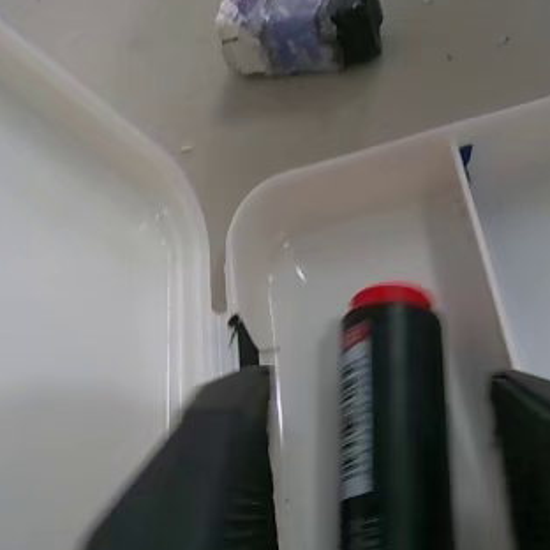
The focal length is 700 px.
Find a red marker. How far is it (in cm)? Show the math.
Pixel: (395, 503)
Opposite edges: (339, 525), (452, 525)
Size in pixels = 452 - 339 = 113 px
Actual size ≈ 1.8 cm
Depth = focal length × actual size / size in pixels = 700 × 1.8 / 113 = 11.2 cm
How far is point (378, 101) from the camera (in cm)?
18.1
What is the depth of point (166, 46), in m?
0.230
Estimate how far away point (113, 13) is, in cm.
25.5
